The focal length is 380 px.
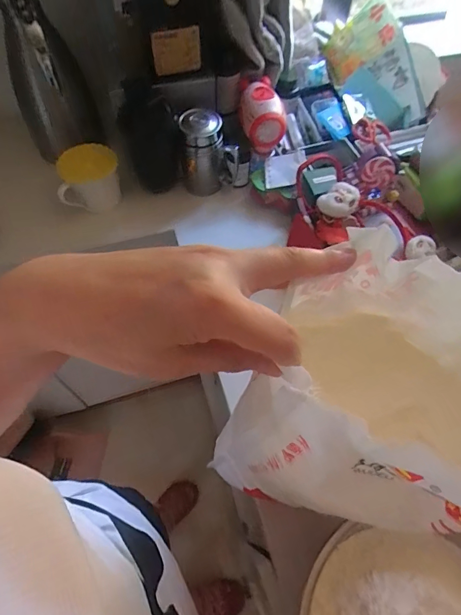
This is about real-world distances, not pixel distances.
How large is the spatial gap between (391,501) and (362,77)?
0.855 metres

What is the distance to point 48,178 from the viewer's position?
36.52 inches

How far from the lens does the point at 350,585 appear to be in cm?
40.4

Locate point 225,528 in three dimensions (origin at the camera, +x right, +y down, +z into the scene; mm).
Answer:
(-18, 804, 1386)

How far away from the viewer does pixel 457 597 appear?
1.297 feet

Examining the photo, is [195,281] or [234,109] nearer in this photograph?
[195,281]

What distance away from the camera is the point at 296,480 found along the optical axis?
278 millimetres

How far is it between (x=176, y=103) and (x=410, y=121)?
0.445m

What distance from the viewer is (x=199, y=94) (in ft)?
2.257

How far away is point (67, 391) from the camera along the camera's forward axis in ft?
3.661

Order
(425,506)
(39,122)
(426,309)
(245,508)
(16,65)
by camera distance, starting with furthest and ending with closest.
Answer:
(245,508) > (39,122) > (16,65) > (426,309) > (425,506)

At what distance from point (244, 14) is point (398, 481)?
70.2 cm

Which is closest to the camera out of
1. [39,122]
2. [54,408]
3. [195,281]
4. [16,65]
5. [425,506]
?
[195,281]

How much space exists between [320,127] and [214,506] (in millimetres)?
1285

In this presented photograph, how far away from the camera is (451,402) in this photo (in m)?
0.360

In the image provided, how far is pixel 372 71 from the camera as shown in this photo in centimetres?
80.3

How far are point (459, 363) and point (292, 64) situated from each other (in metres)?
0.705

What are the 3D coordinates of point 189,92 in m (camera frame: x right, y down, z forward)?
(-0.073, -0.382, 0.678)

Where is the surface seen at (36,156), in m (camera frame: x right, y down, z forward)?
(-0.455, -0.354, 0.892)

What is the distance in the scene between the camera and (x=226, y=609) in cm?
105.7

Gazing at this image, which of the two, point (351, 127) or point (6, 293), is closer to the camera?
point (6, 293)

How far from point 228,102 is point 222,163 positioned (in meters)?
0.132

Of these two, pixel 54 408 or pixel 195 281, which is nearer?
pixel 195 281
